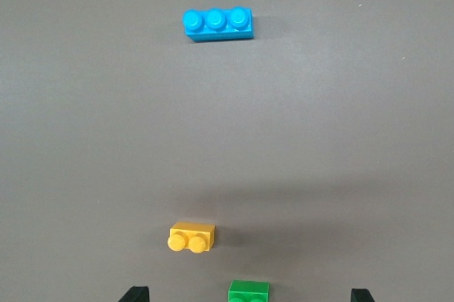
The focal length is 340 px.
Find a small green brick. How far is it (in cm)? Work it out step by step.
Position in the image: (246, 295)
Opposite edges: (229, 296), (268, 299)
Size in pixels = √((268 − 229)² + (299 − 296)²) = 39 px
Real size ≈ 6.2 cm
Depth = focal length × real size ÷ size in pixels = 340 × 6.2 ÷ 39 = 54.1 cm
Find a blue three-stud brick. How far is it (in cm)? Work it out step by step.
Position in the image: (212, 25)
Opposite edges: (184, 26), (251, 22)
Size in pixels = √((251 − 184)² + (26 − 22)²) = 67 px
Real size ≈ 9.1 cm
Depth = focal length × real size ÷ size in pixels = 340 × 9.1 ÷ 67 = 46.2 cm
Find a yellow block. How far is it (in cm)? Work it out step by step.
Position in the image: (193, 236)
Opposite edges: (170, 235), (213, 239)
Size in pixels = √((213 − 170)² + (239 − 235)²) = 43 px
Real size ≈ 6.5 cm
Depth = focal length × real size ÷ size in pixels = 340 × 6.5 ÷ 43 = 51.4 cm
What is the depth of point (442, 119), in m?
0.520
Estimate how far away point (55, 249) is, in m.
0.571
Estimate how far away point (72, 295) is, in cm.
58.4
